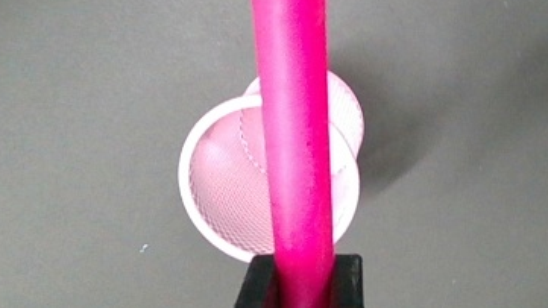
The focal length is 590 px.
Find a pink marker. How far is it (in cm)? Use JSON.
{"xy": [292, 134], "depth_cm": 12.4}
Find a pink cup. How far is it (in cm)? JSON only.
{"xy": [222, 198], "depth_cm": 31.6}
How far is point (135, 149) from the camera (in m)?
0.397
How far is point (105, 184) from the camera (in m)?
0.405
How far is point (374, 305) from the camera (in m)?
0.409
